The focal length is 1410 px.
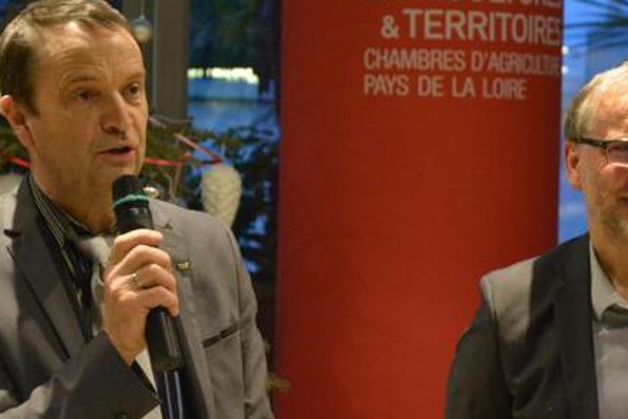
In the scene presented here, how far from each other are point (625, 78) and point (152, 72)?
3.10 metres

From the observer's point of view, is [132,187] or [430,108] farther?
[430,108]

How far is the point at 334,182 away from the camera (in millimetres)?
4218

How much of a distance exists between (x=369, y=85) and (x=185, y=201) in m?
0.65

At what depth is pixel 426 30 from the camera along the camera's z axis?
4104mm

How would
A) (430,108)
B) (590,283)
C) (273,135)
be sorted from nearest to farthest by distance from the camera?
(590,283) < (430,108) < (273,135)

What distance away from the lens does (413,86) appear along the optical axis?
13.5ft

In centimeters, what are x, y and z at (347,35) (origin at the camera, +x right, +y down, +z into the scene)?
(10, -51, 415)

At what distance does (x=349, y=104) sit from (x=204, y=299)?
7.00ft

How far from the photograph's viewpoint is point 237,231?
5.34 metres

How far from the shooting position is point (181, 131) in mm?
4057

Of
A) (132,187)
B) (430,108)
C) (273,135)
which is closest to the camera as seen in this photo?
(132,187)

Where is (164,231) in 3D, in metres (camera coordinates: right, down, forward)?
(-0.22, 0.03, 2.11)

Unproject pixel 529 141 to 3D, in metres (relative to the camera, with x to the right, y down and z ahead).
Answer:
(0.65, -0.21, 4.25)

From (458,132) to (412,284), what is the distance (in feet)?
1.53

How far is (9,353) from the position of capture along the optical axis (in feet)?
6.21

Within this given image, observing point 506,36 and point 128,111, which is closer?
point 128,111

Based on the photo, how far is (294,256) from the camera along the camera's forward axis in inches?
170

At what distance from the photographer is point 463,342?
7.80 feet

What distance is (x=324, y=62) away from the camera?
13.8 feet

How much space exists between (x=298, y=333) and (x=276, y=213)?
108 cm

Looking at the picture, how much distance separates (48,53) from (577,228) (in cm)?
411

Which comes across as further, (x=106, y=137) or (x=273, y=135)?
(x=273, y=135)
